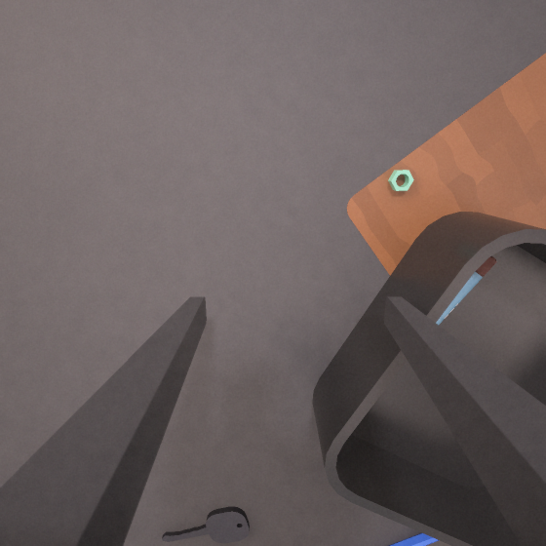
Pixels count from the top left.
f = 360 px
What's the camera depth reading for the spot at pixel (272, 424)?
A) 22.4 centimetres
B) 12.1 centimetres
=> A) 22.4 centimetres
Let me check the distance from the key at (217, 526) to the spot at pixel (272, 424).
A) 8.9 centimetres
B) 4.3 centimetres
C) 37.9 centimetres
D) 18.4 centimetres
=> A) 8.9 centimetres
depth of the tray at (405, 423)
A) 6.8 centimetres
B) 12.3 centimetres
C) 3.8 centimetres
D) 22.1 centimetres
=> D) 22.1 centimetres
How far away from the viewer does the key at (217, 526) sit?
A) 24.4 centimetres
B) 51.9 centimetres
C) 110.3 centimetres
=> A) 24.4 centimetres
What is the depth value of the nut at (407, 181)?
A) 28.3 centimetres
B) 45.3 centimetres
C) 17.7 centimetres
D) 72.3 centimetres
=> C) 17.7 centimetres
